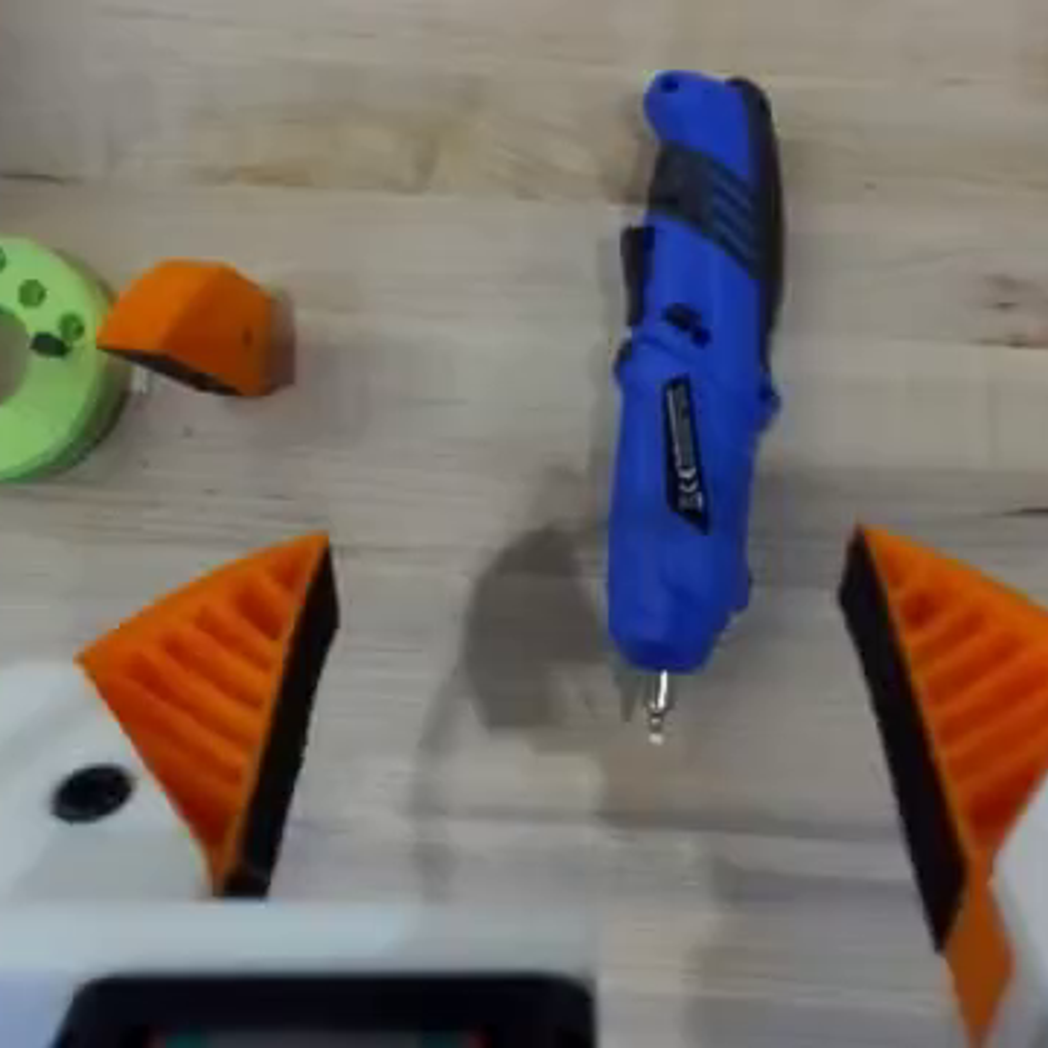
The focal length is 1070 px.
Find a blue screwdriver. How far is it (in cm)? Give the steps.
Position in the image: (700, 257)
Opposite edges: (685, 672), (709, 75)
Span in the image = √((709 − 685)² + (672 − 75)²) = 597 px
Real span ≈ 20.1 cm
Distance = focal length × real span / span in the image = 1070 × 20.1 / 597 = 36.0 cm
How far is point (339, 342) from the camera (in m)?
0.395
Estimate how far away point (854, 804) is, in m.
0.380
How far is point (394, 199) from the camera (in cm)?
39.7
